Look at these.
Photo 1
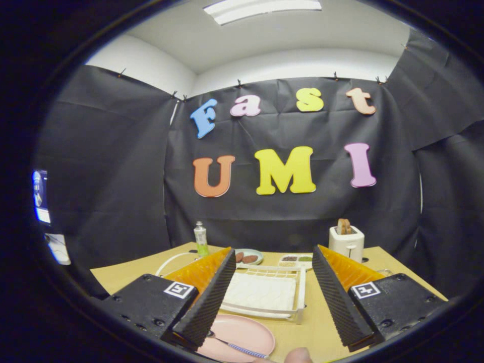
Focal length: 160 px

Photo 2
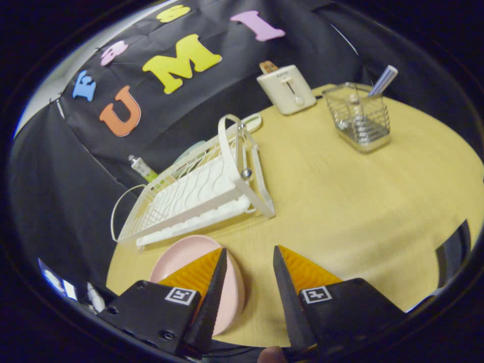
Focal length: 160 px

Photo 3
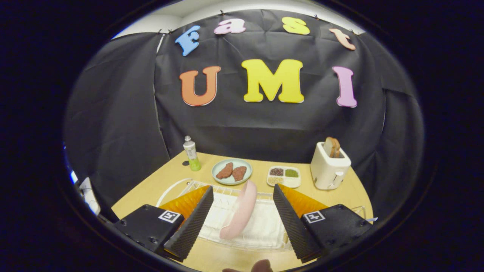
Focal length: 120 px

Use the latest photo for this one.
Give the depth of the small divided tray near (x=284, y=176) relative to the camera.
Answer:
roughly 51.4 centimeters
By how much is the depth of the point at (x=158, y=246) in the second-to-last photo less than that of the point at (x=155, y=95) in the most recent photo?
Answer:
36.1 centimeters
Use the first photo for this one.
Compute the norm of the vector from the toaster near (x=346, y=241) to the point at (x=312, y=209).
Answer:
roughly 38.6 centimeters
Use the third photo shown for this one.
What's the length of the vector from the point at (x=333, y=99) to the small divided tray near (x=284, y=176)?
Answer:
roughly 58.0 centimeters
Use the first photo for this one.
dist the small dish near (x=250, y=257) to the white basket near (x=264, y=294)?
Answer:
roughly 31.9 centimeters
